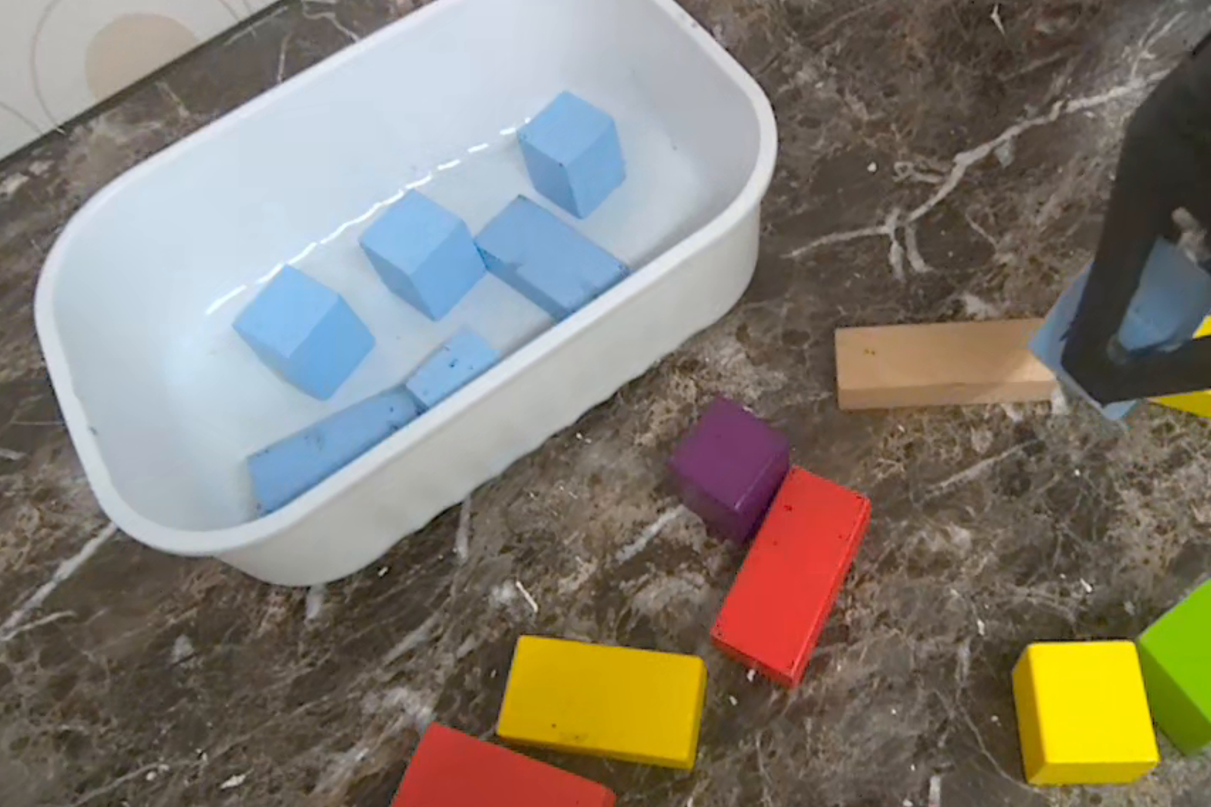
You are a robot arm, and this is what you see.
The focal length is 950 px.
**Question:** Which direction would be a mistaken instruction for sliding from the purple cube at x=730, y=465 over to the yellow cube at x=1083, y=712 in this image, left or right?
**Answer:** Left

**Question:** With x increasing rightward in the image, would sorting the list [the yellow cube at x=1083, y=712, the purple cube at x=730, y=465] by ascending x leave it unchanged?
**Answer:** No

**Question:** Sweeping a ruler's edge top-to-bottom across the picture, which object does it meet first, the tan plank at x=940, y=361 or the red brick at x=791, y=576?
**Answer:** The tan plank

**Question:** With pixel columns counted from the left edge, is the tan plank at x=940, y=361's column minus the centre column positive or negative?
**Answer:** Positive

